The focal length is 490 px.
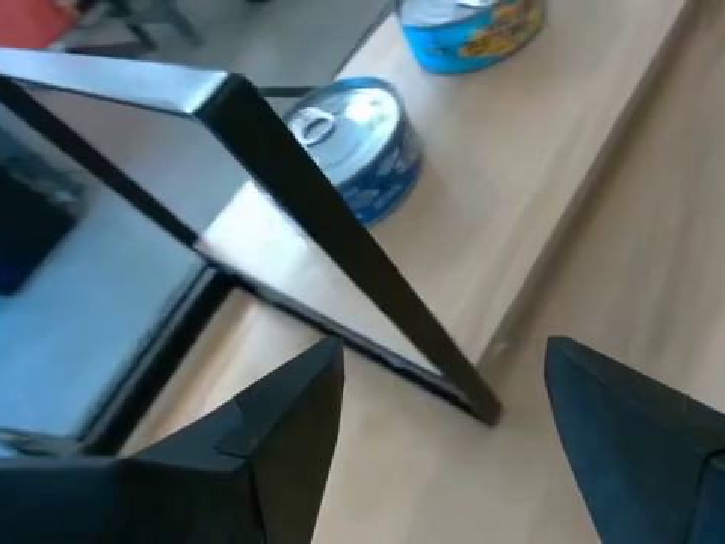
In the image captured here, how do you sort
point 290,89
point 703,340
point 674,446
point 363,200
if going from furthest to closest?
point 290,89
point 363,200
point 703,340
point 674,446

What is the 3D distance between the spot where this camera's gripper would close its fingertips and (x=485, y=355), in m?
0.081

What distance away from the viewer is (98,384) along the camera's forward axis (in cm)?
175.7

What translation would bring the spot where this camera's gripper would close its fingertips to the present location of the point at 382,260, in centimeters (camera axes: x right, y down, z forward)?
(-1.5, -2.3, 0.9)

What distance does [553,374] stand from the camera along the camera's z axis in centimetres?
9.9

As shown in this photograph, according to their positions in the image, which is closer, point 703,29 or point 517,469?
point 517,469

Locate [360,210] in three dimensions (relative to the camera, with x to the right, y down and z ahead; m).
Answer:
(0.000, -0.029, 0.236)

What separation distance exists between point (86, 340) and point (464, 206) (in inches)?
80.31

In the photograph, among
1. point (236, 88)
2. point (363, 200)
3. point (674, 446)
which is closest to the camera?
point (674, 446)

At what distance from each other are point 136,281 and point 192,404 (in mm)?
1871

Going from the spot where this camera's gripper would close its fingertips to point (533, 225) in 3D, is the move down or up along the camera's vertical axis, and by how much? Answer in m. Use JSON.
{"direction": "up", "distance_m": 0.039}

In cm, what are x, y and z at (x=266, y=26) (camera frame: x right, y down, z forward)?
(-53.8, -139.6, 284.2)

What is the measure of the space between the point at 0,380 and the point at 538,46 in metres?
2.406

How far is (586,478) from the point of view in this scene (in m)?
0.084

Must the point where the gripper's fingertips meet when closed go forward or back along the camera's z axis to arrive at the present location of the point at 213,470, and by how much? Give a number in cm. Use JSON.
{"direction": "back", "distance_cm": 5.7}

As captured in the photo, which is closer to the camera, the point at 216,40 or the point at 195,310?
the point at 195,310

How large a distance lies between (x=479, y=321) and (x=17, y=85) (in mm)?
177

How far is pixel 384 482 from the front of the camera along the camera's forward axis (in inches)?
8.54

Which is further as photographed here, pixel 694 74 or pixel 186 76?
pixel 694 74

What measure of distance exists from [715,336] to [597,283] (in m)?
0.053

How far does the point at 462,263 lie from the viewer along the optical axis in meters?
0.207

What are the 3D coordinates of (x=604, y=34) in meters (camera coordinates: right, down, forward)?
(0.128, -0.126, 0.247)

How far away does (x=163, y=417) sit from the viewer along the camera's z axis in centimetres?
30.1

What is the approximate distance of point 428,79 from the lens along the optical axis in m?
0.294

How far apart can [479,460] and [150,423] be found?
0.666 ft

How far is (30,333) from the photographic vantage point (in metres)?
2.135

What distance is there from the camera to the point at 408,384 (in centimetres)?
23.8
